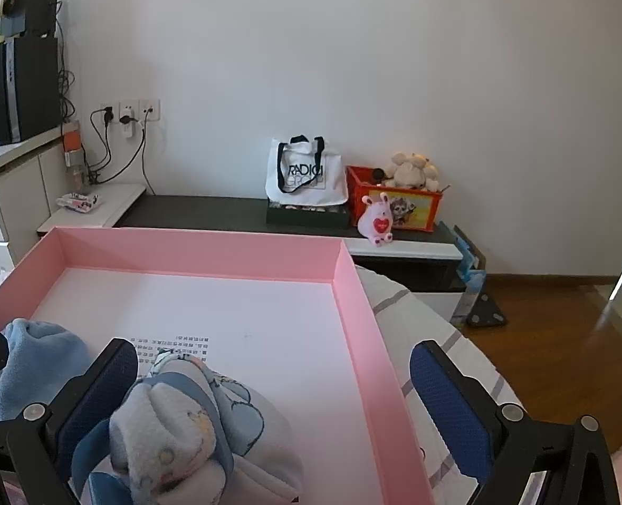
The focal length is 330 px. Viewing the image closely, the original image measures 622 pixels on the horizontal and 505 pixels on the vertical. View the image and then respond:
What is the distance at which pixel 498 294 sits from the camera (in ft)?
5.399

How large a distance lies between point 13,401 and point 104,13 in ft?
4.360

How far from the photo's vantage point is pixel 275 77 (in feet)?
3.398

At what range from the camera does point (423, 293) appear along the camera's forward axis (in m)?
1.107

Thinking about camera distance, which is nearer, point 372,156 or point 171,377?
point 171,377

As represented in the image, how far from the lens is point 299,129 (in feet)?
3.759

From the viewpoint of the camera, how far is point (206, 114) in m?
1.070

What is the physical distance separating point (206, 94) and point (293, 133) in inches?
13.87

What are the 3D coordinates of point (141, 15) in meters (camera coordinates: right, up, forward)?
(-0.581, 0.870, 0.825)

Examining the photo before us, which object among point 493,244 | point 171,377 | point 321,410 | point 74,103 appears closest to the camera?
point 171,377

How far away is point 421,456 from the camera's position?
121mm

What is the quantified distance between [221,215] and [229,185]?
0.562ft

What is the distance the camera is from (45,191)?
84.7 cm

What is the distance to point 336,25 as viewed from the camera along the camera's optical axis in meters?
0.955

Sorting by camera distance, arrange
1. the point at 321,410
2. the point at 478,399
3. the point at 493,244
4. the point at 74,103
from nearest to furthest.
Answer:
the point at 478,399 < the point at 321,410 < the point at 74,103 < the point at 493,244

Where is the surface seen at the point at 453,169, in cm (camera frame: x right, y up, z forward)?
(62.7, 35.4, 129.2)

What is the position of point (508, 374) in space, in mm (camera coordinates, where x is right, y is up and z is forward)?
(875, -521, 1155)

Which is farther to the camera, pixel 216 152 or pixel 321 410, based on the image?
pixel 216 152

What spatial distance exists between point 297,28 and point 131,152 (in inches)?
31.08

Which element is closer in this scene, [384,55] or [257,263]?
[257,263]

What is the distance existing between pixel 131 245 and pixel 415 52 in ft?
3.981

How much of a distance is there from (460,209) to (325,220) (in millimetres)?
708

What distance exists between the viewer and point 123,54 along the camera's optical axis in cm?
89.2
